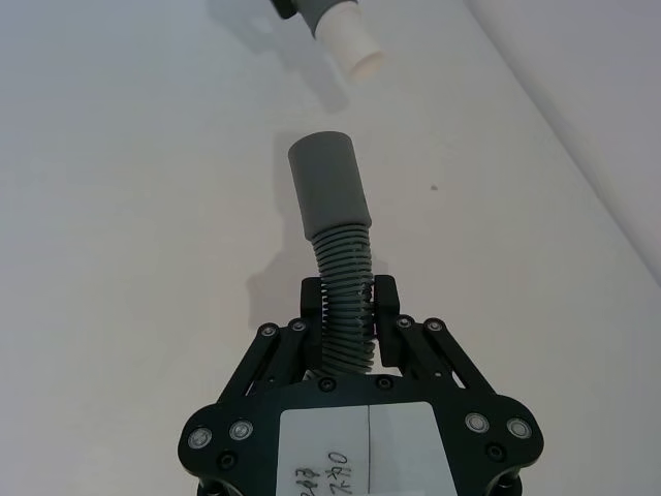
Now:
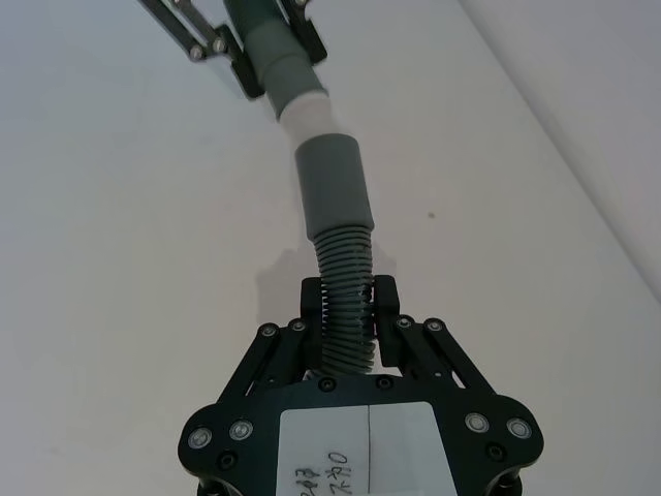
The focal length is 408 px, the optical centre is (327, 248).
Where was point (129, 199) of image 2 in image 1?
[142, 162]
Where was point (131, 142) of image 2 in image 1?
[143, 106]
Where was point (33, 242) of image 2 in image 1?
[49, 202]
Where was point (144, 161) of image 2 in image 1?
[156, 125]
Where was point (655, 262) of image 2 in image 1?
[649, 229]
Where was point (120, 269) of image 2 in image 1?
[134, 229]
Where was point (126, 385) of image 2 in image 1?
[143, 340]
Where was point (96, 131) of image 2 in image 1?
[108, 96]
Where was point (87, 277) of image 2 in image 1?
[102, 236]
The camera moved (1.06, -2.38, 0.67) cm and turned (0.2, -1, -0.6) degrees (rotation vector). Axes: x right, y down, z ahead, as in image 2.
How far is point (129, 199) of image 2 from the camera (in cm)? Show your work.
Same point in image 1: (142, 162)
Lens distortion: small
Corrected for the turn = (142, 162) rotated by (-0.2, 1, 0.6) degrees = (152, 162)
Shift in y = 162 − 199 = -37 px
Pixels from centre = 162 − 248 = -86 px
Depth = (focal length × move down − pixels from centre × move ahead) ÷ shift = (408 × (-2.38) − (-86) × 0.67) ÷ (-37) = (-971.04 − (-57.62)) ÷ (-37) = -913.42 ÷ (-37) = 24.7 cm
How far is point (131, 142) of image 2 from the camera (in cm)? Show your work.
Same point in image 1: (143, 106)
Lens distortion: small
Corrected for the turn = (143, 106) rotated by (-0.2, 1, 0.6) degrees = (153, 107)
Shift in y = 107 − 142 = -35 px
Pixels from centre = 107 − 248 = -141 px
Depth = (focal length × move down − pixels from centre × move ahead) ÷ shift = (408 × (-2.38) − (-141) × 0.67) ÷ (-35) = (-971.04 − (-94.47)) ÷ (-35) = -876.57 ÷ (-35) = 25.0 cm
